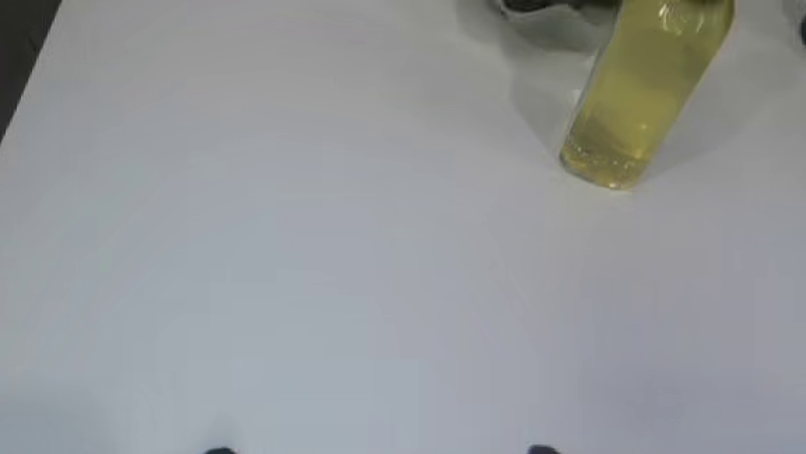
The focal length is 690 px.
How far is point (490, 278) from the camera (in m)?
0.462
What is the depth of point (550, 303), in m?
0.455
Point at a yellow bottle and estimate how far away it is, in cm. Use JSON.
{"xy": [661, 49], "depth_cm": 39.8}
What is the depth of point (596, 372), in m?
0.435
